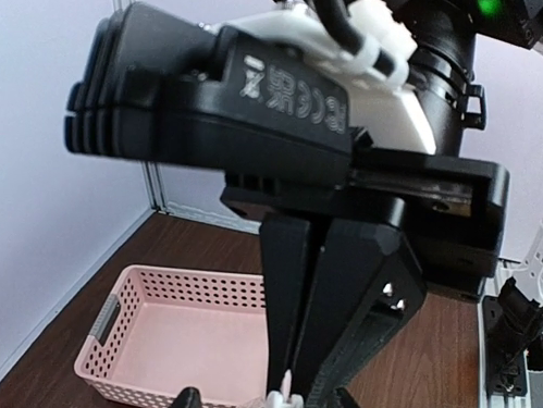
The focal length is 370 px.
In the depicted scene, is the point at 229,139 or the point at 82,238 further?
the point at 82,238

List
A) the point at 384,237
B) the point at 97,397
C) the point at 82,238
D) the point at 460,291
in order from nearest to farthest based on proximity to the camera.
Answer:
the point at 384,237
the point at 460,291
the point at 97,397
the point at 82,238

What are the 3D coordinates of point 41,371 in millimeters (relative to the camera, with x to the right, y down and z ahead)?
(-363, 264, 459)

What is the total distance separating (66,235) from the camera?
60.6 centimetres

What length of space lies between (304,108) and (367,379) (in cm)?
50.0

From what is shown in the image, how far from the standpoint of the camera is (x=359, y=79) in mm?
74

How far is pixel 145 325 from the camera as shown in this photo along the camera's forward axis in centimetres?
54.7

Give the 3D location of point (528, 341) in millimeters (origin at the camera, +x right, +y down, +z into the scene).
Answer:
(382, 198, 424)

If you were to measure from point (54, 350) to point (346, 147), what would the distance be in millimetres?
614

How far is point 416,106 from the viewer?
9.2cm

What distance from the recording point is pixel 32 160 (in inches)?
20.06

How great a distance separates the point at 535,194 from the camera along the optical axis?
560 mm

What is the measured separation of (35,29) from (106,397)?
22.60 inches

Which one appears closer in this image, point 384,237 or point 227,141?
point 227,141

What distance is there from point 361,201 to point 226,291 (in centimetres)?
47.6

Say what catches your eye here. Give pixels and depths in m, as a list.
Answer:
- white housing (382, 74): 0.072 m
- green light (492, 3): 0.126 m

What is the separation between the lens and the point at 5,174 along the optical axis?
46.4 centimetres

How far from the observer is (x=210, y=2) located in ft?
1.912
